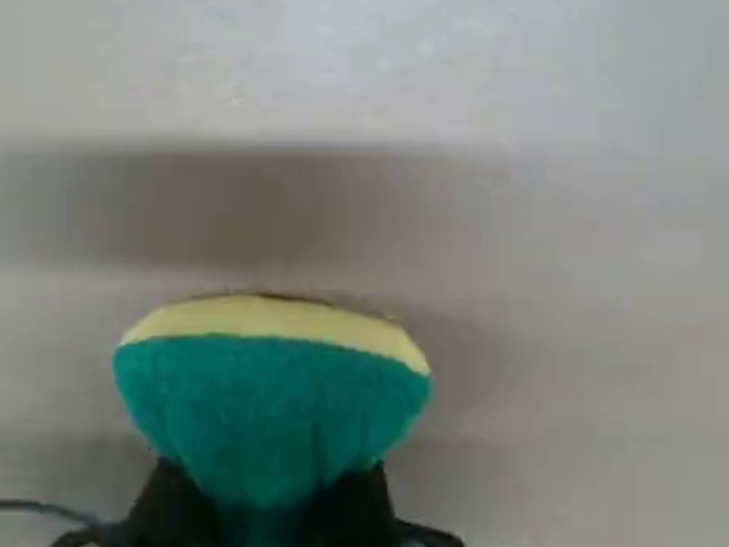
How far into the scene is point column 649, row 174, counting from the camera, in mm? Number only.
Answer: 161
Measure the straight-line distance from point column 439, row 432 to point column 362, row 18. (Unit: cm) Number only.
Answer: 10.7
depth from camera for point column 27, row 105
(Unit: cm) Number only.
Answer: 14.3
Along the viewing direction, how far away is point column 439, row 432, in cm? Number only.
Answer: 17.3
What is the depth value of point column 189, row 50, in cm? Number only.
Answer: 14.4
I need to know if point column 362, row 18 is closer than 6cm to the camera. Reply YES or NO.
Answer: NO.
